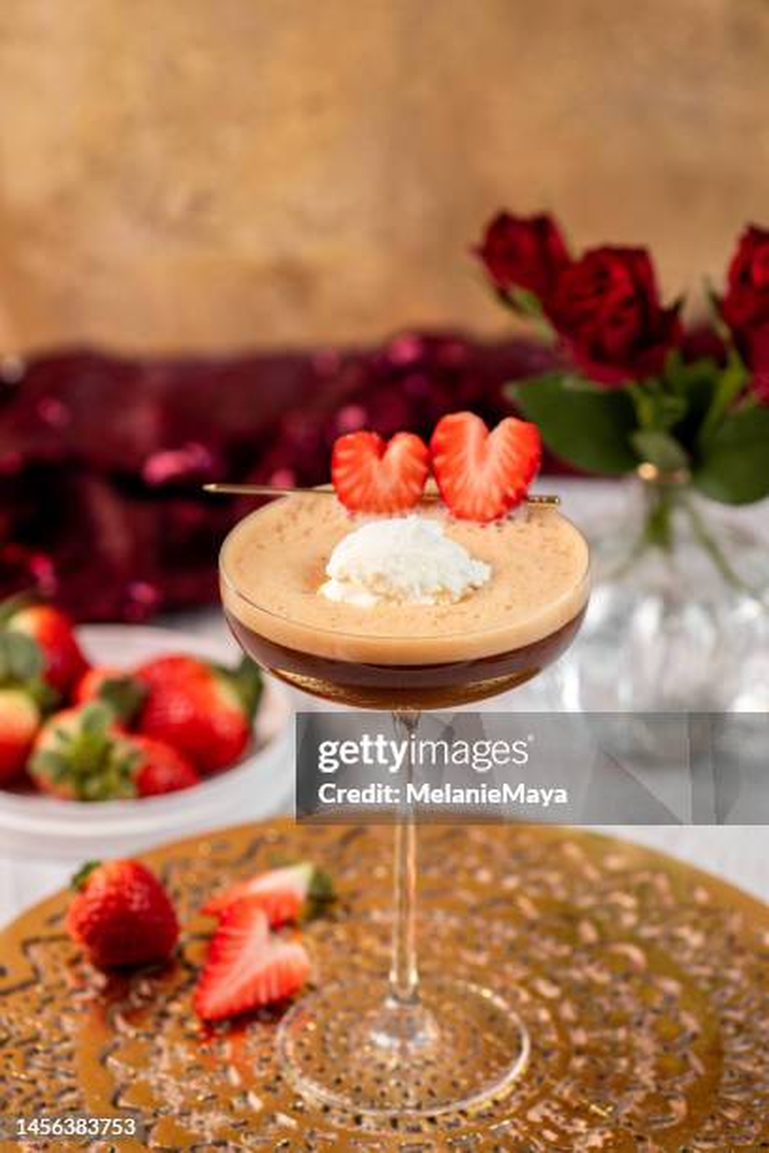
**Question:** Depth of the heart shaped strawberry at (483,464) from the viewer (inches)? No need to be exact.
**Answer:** About 24 inches

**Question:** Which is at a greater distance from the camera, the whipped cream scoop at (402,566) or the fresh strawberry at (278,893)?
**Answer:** The fresh strawberry

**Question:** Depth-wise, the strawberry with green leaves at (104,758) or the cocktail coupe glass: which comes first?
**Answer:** The cocktail coupe glass

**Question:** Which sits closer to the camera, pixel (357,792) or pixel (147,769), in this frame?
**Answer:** Pixel (357,792)

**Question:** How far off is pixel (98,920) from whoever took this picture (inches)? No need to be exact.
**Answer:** About 26 inches

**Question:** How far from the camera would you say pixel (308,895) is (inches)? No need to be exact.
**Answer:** About 28 inches

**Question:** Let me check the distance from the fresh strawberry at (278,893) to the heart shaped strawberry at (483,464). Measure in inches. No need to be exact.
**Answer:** About 6 inches

